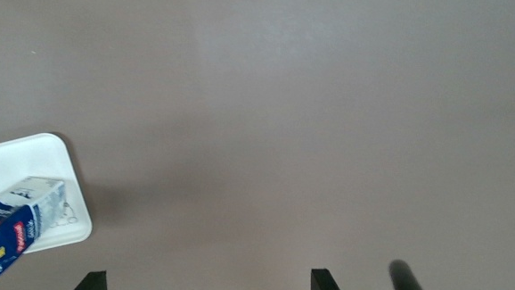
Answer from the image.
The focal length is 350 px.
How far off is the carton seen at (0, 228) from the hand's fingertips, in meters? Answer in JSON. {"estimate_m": 0.447}
